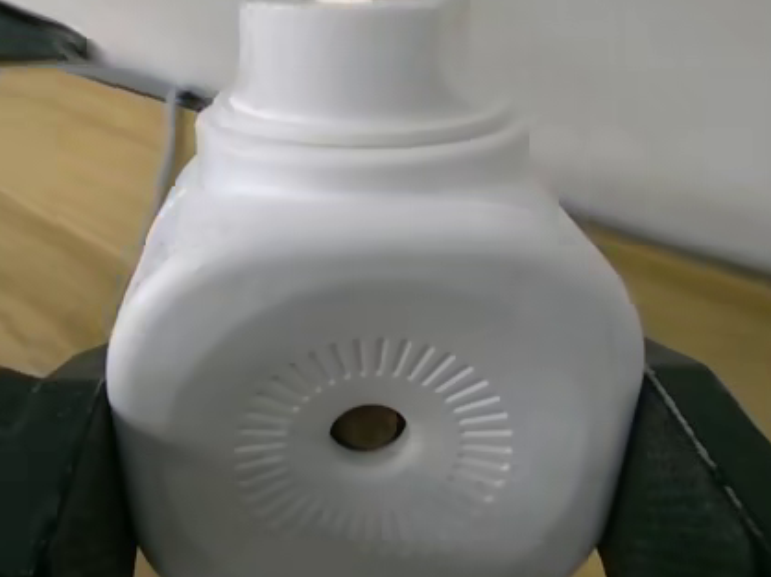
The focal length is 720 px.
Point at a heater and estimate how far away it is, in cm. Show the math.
Pixel: (367, 406)
Endpoints: (180, 176), (643, 351)
Size in pixels = √((643 − 180)² + (351 − 176)²) = 495 px
True size ≈ 5.3 cm
Depth = focal length × true size / size in pixels = 720 × 5.3 / 495 = 7.7 cm
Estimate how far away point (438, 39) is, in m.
0.069
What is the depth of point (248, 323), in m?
0.069
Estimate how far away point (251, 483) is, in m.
0.078
